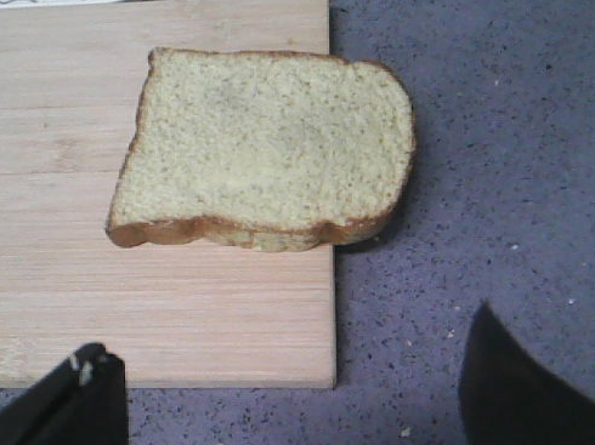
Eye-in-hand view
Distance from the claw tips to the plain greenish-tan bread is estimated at 7.3 inches.
